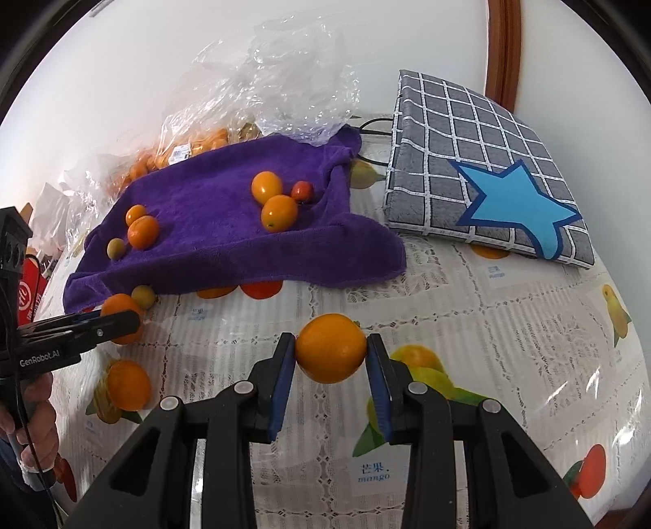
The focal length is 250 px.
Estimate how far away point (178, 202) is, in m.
0.280
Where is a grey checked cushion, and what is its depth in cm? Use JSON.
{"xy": [488, 162], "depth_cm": 23.0}
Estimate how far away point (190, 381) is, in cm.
14.8
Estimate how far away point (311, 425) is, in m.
0.127
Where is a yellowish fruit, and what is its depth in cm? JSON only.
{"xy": [143, 296], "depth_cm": 17.8}
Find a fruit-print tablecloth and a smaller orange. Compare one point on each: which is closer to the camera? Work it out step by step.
Fruit-print tablecloth: at (467, 293), depth: about 16.6 cm
Smaller orange: at (330, 348), depth: about 10.2 cm
Depths: 10.2 < 16.6
Closer to the camera: smaller orange
